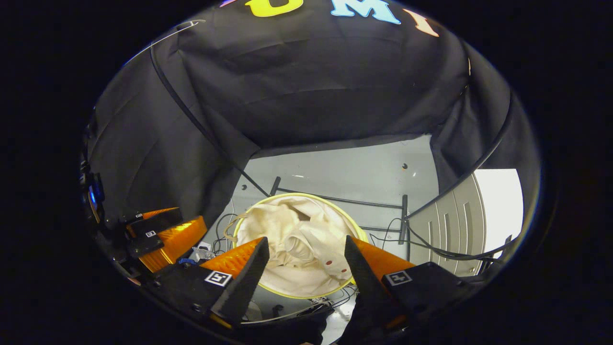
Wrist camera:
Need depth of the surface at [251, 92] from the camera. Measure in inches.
26.7

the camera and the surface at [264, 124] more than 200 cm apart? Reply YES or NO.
NO

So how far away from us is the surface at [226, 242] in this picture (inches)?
34.4

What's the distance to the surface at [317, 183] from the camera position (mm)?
1002

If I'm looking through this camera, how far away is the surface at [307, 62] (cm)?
53.4

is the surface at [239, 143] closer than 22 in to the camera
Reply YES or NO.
NO

